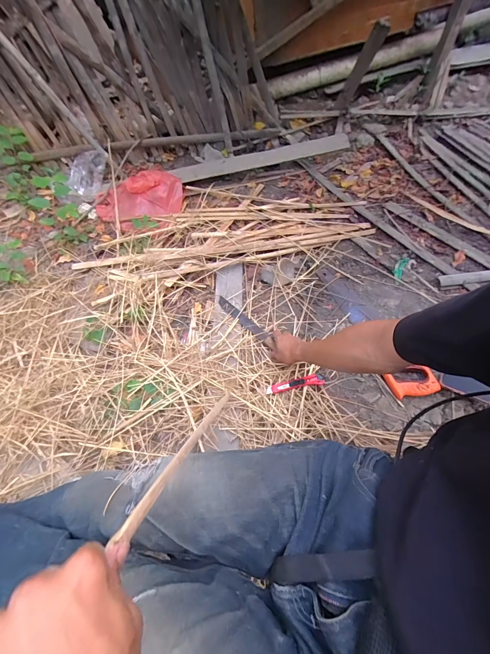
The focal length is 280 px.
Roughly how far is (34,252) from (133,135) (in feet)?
2.285

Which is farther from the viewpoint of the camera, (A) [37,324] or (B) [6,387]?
(A) [37,324]

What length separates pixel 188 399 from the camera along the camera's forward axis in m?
0.770

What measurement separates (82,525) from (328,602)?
401 millimetres

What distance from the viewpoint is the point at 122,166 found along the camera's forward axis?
1346 mm

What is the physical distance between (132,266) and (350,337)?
84.0cm

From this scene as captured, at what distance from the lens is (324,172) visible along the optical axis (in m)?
1.284

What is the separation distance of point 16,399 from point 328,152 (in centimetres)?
147.0

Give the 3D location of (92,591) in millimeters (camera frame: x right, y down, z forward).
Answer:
(-87, 150, 160)

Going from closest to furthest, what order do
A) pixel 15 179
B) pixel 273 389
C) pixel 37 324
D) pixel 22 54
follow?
1. pixel 273 389
2. pixel 37 324
3. pixel 22 54
4. pixel 15 179

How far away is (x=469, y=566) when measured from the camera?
24.3cm

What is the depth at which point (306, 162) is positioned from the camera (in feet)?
4.199

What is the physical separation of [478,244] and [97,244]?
1.386 meters

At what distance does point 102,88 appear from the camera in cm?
115.2

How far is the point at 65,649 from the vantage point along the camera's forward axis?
0.140 metres

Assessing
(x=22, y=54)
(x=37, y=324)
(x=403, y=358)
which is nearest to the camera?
(x=403, y=358)

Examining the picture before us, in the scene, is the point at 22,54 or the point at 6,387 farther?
the point at 22,54

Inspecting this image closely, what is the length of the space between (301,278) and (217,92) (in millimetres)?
868

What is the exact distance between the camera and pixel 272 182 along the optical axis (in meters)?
1.292

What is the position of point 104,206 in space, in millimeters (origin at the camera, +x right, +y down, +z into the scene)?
(-622, -531, 1250)

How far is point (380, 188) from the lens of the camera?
47.34 inches

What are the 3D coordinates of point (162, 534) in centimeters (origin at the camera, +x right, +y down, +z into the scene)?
(-12.5, 31.4, 42.9)

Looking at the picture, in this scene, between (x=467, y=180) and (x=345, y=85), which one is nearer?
(x=467, y=180)
